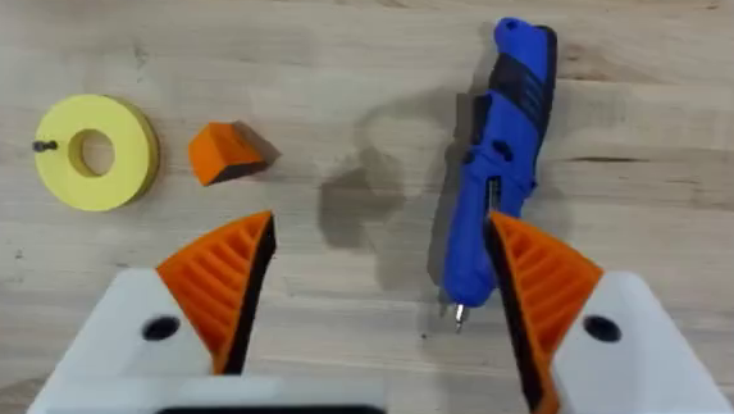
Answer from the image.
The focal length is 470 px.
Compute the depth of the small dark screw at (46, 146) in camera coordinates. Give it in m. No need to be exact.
About 0.35m
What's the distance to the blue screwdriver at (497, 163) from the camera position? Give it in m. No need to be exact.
About 0.32m
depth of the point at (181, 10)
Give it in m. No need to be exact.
About 0.35m
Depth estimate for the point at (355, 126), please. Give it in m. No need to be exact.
About 0.36m
